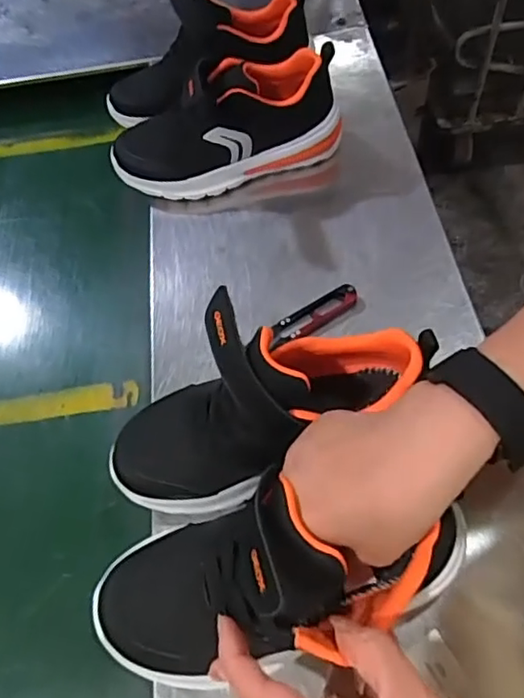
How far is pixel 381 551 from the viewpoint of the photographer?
0.312 m

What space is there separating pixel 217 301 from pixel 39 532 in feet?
0.808

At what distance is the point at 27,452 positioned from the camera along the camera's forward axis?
50.2 centimetres

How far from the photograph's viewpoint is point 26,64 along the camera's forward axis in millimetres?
692

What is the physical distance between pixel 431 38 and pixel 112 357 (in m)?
0.998

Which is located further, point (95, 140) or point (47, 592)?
point (95, 140)

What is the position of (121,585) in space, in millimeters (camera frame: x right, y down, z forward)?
(-83, 136, 366)

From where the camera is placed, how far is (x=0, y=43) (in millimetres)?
716

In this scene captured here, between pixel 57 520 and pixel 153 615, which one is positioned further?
pixel 57 520

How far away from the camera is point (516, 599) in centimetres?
44.5

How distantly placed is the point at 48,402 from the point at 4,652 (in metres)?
0.181

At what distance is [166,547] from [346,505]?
0.132m

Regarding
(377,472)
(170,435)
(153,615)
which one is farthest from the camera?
(170,435)

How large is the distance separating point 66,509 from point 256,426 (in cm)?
20.2

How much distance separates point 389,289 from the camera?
1.665ft

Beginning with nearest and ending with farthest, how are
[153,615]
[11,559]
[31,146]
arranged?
[153,615] → [11,559] → [31,146]

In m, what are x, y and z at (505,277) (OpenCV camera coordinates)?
(0.507, -0.156, 1.255)

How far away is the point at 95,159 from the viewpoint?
2.150ft

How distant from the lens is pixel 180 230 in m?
0.548

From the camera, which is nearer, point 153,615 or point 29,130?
point 153,615

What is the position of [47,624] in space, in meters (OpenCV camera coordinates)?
(-0.150, 0.188, 0.436)

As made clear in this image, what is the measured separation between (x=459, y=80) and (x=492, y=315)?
0.593 meters

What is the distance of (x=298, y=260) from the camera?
1.747ft
